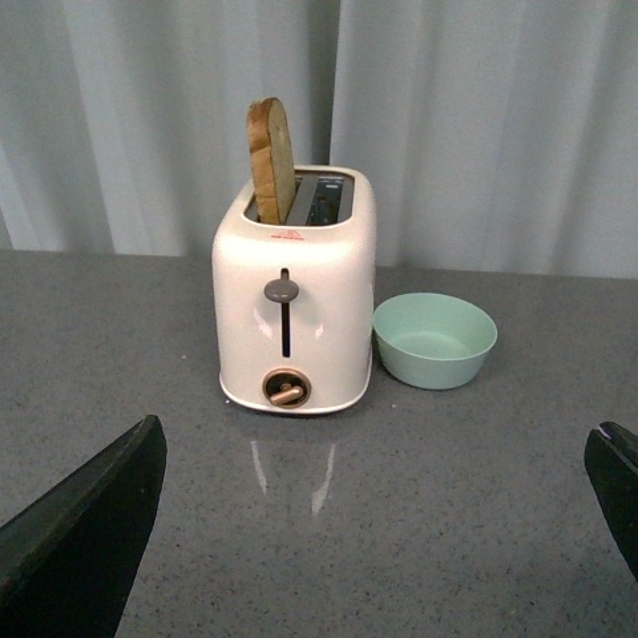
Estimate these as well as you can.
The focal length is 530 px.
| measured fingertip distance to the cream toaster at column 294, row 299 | 0.289 m |
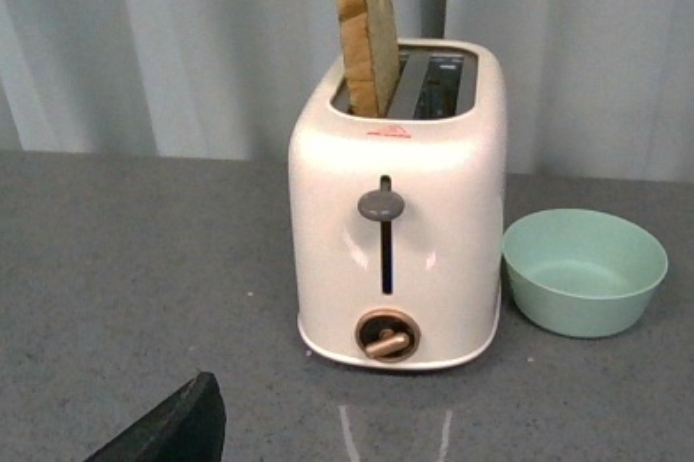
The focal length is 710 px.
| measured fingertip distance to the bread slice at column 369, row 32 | 0.364 m |
